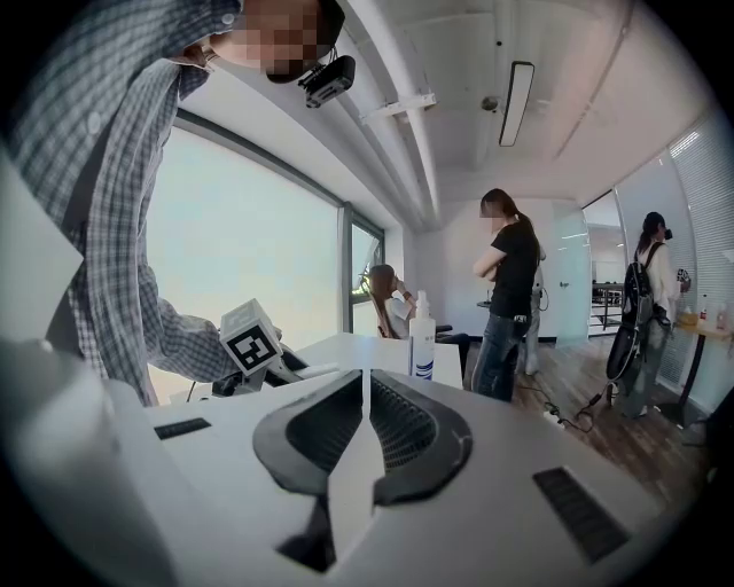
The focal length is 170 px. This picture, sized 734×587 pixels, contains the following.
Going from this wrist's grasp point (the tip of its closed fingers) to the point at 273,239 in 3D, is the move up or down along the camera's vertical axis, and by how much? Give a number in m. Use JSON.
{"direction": "up", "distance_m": 0.361}

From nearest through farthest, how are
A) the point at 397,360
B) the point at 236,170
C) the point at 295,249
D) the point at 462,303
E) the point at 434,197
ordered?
the point at 397,360
the point at 236,170
the point at 295,249
the point at 434,197
the point at 462,303

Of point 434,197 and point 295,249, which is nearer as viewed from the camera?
point 295,249

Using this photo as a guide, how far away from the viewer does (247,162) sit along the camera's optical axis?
0.729 metres

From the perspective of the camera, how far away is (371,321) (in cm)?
222.4

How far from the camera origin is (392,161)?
118.5 centimetres

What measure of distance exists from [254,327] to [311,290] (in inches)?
42.84

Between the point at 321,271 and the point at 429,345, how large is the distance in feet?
3.734

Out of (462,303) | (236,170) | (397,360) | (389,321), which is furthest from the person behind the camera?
(462,303)

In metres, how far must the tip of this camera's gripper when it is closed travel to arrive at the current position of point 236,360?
0.195

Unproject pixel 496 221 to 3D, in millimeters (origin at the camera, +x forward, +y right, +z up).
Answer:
(854, 755, 401)

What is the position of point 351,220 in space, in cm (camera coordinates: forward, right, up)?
(154.2, -15.8, 64.0)

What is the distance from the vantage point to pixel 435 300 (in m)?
3.025

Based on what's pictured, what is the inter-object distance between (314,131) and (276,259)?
2.479 ft

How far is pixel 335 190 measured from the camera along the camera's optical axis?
4.202ft

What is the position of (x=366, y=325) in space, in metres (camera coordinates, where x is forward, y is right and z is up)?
(2.108, -0.027, -0.439)

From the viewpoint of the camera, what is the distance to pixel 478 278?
8.837ft

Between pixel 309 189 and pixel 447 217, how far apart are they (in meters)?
2.663

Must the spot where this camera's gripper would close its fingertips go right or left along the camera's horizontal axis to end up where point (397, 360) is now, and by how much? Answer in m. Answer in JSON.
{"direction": "right", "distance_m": 0.111}

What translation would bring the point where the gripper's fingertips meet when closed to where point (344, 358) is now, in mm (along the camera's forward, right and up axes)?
(513, -82, -205)

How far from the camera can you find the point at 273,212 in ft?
3.090

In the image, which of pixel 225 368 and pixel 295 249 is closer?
pixel 225 368

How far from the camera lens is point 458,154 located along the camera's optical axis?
93.94 inches

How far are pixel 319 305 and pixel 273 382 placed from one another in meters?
1.103

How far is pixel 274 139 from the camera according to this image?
664 mm

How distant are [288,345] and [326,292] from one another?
52.2 centimetres

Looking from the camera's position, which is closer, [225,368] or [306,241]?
[225,368]
